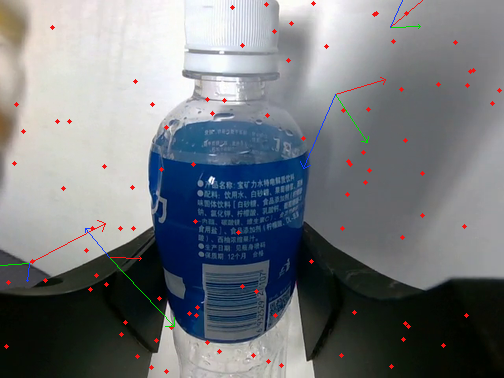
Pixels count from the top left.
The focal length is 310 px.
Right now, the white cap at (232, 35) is 9 cm from the gripper tips.
